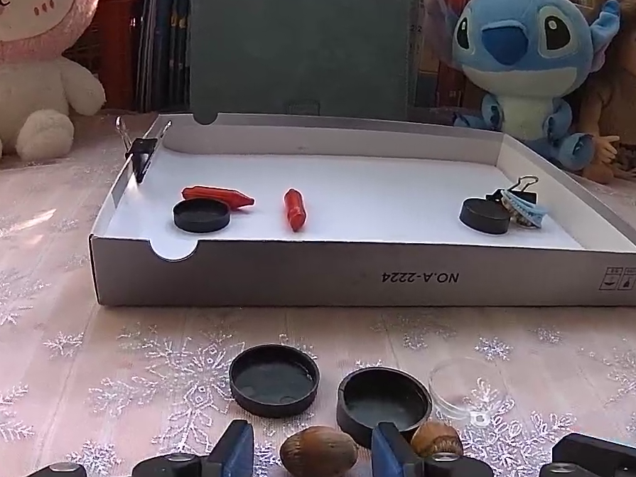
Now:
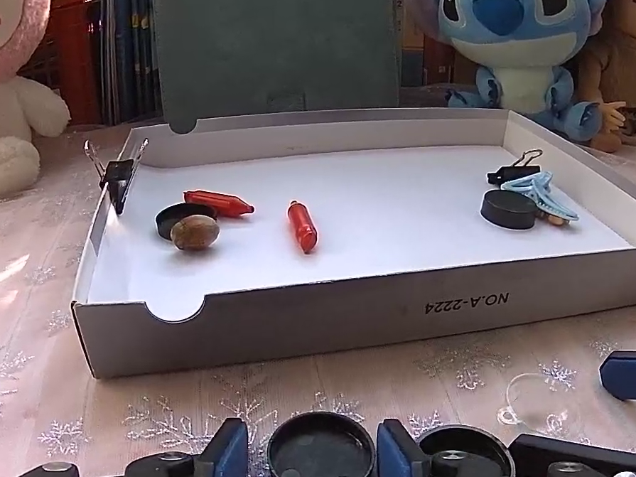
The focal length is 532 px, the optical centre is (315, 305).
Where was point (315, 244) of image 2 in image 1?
[303, 223]
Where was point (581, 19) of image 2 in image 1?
[583, 55]
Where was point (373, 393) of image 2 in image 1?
[329, 340]
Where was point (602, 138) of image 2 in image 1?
[593, 168]
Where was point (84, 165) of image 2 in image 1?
[113, 143]
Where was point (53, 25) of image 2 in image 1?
[100, 15]
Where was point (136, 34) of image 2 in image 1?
[173, 32]
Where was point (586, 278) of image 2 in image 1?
[534, 271]
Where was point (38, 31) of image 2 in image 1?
[85, 19]
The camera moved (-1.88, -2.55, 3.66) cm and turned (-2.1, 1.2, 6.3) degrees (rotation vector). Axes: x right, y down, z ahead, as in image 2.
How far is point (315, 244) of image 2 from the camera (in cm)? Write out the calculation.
Match in image 1: (303, 223)
Lens distortion: small
Without the rotation = (303, 223) rotated by (2.1, -1.2, -6.3) degrees = (282, 205)
Shift in y = 205 − 244 = -39 px
Pixels from centre = 205 − 305 = -100 px
Depth = (focal length × move down − pixels from centre × move ahead) ÷ shift = (532 × (-2.55) − (-100) × 3.66) ÷ (-39) = (-1356.6 − (-366)) ÷ (-39) = -990.6 ÷ (-39) = 25.4 cm
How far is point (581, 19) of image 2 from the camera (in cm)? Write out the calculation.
Match in image 1: (583, 55)
Lens distortion: too large to triangulate
Depth by eye ≈ 38.1 cm
